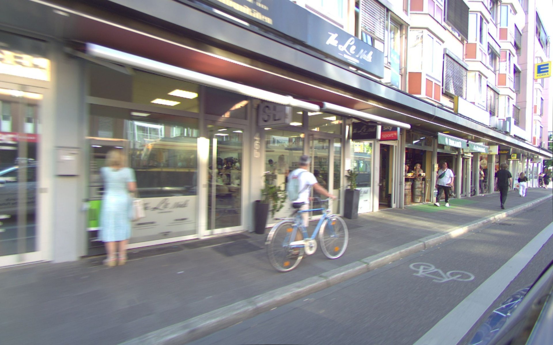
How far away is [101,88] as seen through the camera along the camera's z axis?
5022mm

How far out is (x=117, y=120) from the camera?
17.0 ft

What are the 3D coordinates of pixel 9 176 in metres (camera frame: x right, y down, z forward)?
(-3.37, 0.09, 3.66)

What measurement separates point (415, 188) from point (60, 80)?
12036 mm

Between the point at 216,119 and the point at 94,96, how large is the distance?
2018 millimetres

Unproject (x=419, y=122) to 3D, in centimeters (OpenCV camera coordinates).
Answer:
(530, -163, 1031)

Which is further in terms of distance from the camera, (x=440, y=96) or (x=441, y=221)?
(x=440, y=96)

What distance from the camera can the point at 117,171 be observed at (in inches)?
156

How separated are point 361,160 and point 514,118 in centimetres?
1861

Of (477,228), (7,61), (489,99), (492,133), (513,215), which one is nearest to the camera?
(7,61)

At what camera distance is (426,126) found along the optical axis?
1137cm

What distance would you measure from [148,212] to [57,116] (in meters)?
1.86

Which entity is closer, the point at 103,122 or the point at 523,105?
the point at 103,122

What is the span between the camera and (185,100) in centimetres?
602

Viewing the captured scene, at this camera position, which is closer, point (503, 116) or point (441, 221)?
point (441, 221)

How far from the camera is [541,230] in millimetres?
7556

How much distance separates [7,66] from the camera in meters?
3.60

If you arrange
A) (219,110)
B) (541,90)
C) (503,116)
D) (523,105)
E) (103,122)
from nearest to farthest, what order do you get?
(103,122)
(219,110)
(503,116)
(523,105)
(541,90)

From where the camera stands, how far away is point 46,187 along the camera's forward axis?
393 centimetres

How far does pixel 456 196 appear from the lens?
14515 millimetres

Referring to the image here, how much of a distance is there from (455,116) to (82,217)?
12000mm

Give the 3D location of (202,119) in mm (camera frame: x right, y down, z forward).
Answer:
(-1310, -894, 5367)

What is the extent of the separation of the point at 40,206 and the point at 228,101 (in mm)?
3538
